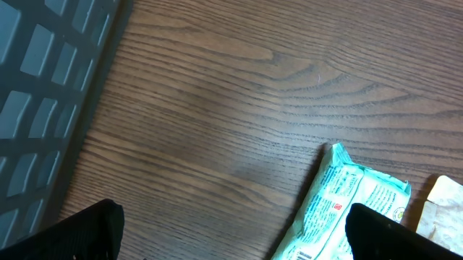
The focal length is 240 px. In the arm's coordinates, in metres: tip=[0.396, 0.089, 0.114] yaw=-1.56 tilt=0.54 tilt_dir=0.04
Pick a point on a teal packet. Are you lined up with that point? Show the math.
Teal packet: at (348, 183)
Spot straight below the gripper: (232, 178)
Offset right in the picture ≈ 0.091 m
Offset up in the picture ≈ 0.001 m
Picture right, in the arm's axes = (cos(yaw), sin(yaw)) = (cos(-1.56), sin(-1.56)) = (0.011, -1.000)
Picture up, in the arm's axes = (-sin(yaw), cos(yaw)) = (1.000, 0.011)
Move = offset right × picture right + offset up × picture up = 0.091 × (0.011, -1.000) + 0.001 × (1.000, 0.011) = (0.002, -0.091) m
Goal = tip + move = (0.396, 0.089) + (0.002, -0.091) = (0.398, -0.002) m
Length of the move = √(0.002² + (-0.091)²) = 0.091 m
Lined up (within 0.02 m)? 0.091 ≥ 0.02, so no
